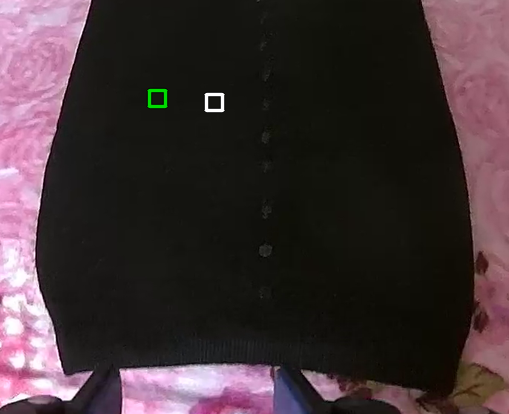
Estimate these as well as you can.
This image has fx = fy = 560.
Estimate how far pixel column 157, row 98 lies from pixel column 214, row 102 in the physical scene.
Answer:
Approx. 2.2 in.
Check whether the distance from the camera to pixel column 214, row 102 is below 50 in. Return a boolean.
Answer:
True
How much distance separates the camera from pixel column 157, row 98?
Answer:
Approx. 20.9 in.
